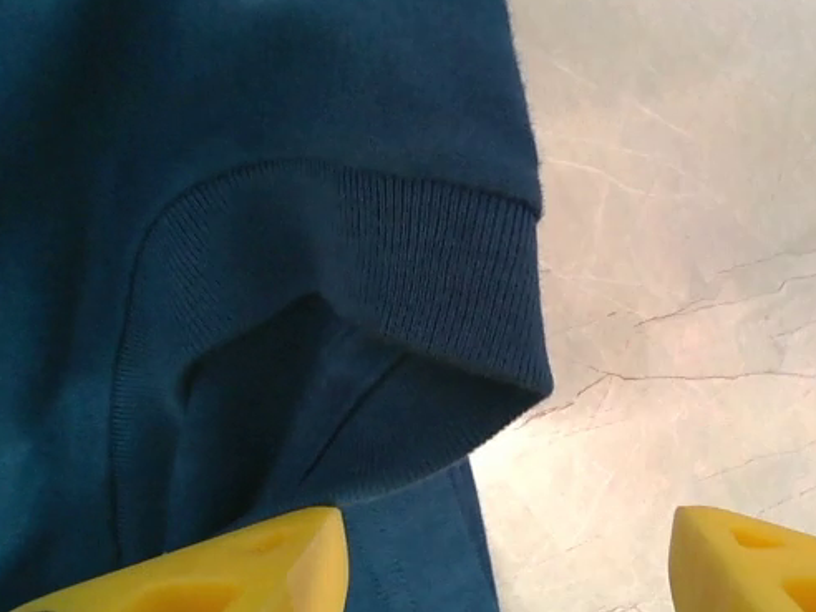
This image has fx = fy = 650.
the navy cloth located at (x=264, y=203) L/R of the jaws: left
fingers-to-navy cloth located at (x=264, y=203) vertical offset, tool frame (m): 0.04 up
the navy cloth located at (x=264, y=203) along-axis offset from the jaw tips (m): 0.03
